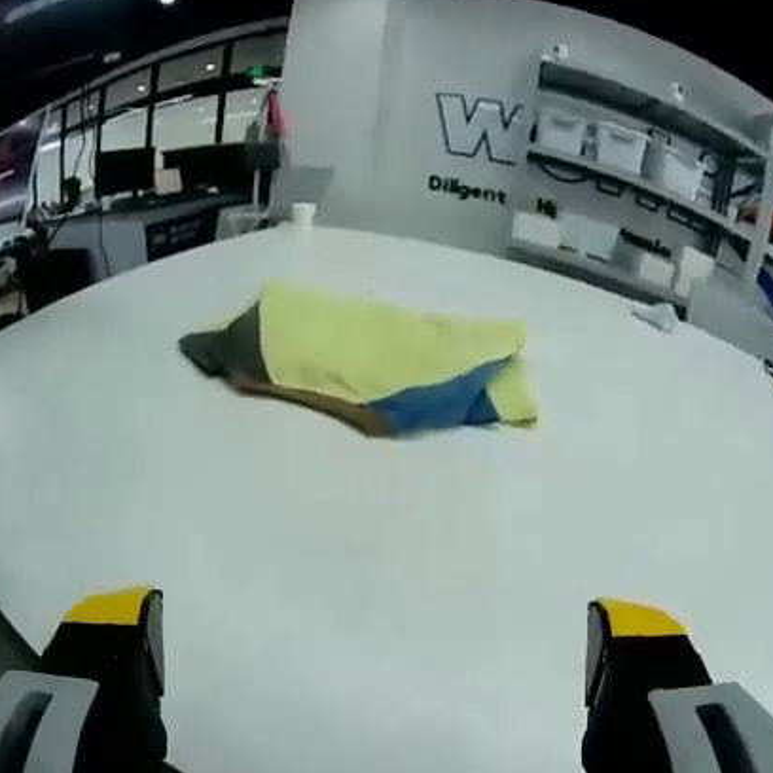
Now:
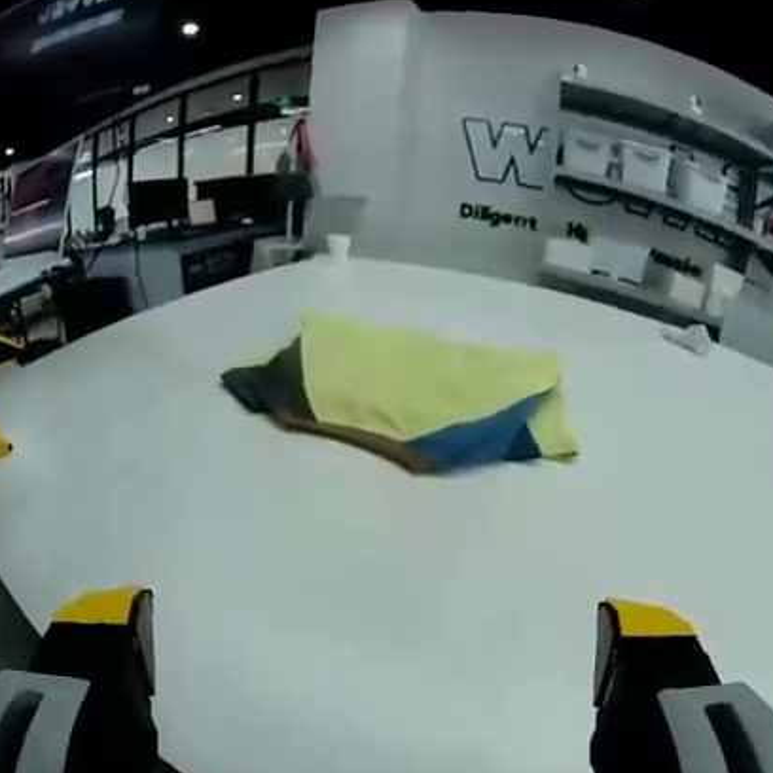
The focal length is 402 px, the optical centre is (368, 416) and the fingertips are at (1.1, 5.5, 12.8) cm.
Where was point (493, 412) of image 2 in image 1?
[451, 376]
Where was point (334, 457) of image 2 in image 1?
[290, 420]
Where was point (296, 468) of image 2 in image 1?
[253, 433]
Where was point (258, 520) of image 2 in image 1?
[213, 484]
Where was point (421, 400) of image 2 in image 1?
[381, 366]
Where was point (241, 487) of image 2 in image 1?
[197, 452]
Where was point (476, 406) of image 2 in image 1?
[435, 371]
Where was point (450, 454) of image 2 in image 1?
[407, 417]
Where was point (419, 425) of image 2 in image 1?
[377, 389]
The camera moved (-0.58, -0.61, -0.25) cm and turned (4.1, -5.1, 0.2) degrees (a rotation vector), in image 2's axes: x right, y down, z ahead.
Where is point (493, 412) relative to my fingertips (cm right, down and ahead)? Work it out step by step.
Match in image 1: (451, 376)
Lens distortion: small
Corrected for the turn = (451, 376) rotated by (-4.1, 5.1, -0.2) degrees = (489, 404)
Disparity in y = 404 - 412 = -8 px, too small to triangulate
Estimated depth ≈ 36.1 cm
Right of the camera ≈ 11.6 cm
Down from the camera ≈ -0.4 cm
Offset = (right, down, depth) - fingertips = (11.6, -0.4, 36.1) - (1.1, 5.5, 12.8) = (10.5, -5.9, 23.3) cm
Would closing now pinch that exact spot? no
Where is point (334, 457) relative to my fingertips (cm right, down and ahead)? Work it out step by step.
Match in image 1: (290, 420)
Lens distortion: small
Corrected for the turn = (290, 420) rotated by (-4.1, 5.1, -0.2) degrees = (326, 449)
Disparity in x = 326 - 334 = -8 px, too small to triangulate
Estimated depth ≈ 31.6 cm
Right of the camera = (x - centre x) × depth / focal length = (334 - 368) × 31.6 / 402 = -2.7 cm
Down from the camera = (y - centre y) × depth / focal length = (457 - 416) × 31.6 / 402 = 3.2 cm
Offset = (right, down, depth) - fingertips = (-2.7, 3.2, 31.6) - (1.1, 5.5, 12.8) = (-3.8, -2.3, 18.8) cm
Would closing now pinch that exact spot? no
